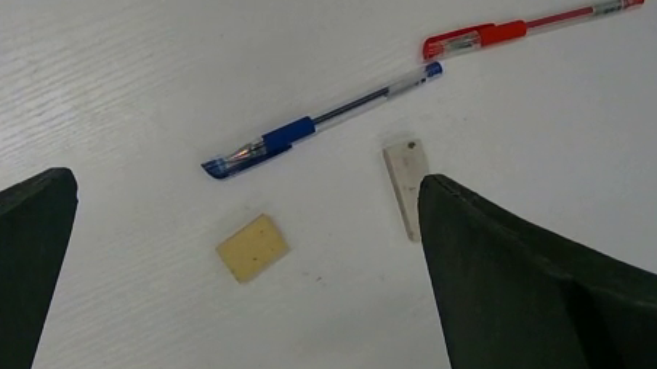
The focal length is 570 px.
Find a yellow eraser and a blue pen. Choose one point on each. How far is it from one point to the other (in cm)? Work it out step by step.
Yellow eraser: at (259, 243), depth ~ 29.7 cm
Blue pen: at (278, 141), depth ~ 31.1 cm
Offset in the image plane ~ 5.4 cm
Depth offset = 31.1 - 29.7 = 1.4 cm
Distance = sqrt(offset in the image plane**2 + depth offset**2) = sqrt(5.4**2 + 1.4**2) = 5.6 cm
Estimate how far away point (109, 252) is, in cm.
30.0
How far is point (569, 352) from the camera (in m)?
0.076
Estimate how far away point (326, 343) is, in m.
0.304
